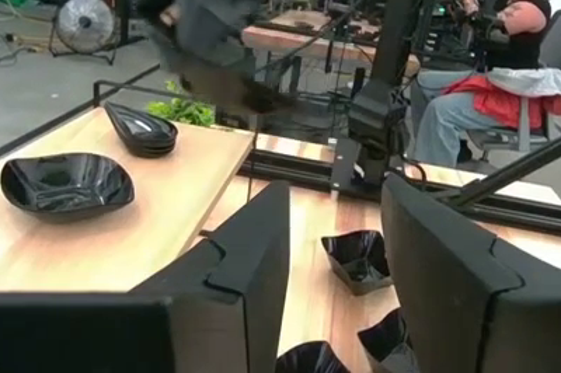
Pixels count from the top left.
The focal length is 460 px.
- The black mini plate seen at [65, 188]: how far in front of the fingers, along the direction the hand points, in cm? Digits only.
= 21
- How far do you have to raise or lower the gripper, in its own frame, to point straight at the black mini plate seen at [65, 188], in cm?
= 11 down
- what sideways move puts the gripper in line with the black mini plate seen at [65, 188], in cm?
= 19 to the left
